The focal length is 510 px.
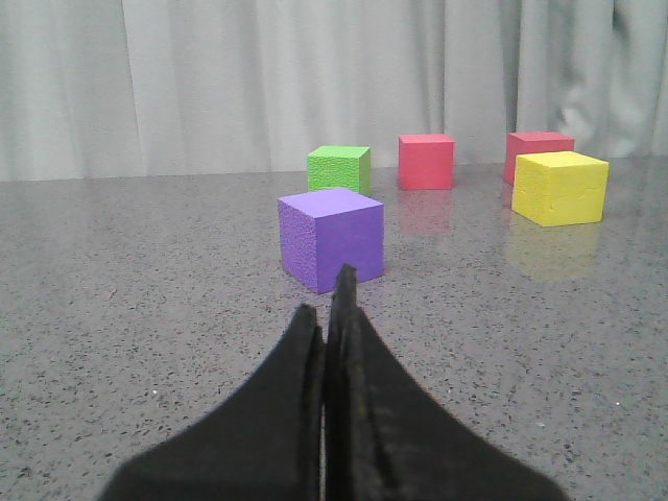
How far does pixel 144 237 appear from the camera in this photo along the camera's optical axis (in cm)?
49.8

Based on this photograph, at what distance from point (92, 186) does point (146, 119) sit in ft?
0.385

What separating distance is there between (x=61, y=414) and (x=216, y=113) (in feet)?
1.754

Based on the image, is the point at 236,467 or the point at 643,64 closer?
the point at 236,467

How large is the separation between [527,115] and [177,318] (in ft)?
1.995

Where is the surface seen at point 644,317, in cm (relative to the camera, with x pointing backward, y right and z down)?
(-33.0, 19.8, 5.8)

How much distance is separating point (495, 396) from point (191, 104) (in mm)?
595

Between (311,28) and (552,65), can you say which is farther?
(552,65)

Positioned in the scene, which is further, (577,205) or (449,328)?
(577,205)

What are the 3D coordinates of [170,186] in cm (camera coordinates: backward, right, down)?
(-68.6, -21.9, -5.5)

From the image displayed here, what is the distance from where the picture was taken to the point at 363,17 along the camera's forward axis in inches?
27.33

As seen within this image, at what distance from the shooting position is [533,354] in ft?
0.966

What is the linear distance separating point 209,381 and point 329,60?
539mm

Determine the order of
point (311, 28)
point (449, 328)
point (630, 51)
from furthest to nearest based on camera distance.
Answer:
point (630, 51)
point (311, 28)
point (449, 328)

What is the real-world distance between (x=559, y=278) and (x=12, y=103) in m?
0.718

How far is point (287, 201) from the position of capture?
0.388m

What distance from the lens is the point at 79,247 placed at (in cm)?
47.5

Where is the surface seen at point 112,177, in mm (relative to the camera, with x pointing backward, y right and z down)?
(-741, -320, -71)

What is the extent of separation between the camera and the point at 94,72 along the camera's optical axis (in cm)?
69.6

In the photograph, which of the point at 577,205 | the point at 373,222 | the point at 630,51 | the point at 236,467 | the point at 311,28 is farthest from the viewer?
the point at 630,51

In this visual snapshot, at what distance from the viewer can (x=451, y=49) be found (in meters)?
0.706

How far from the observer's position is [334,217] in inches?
14.13

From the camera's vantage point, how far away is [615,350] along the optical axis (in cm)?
29.7
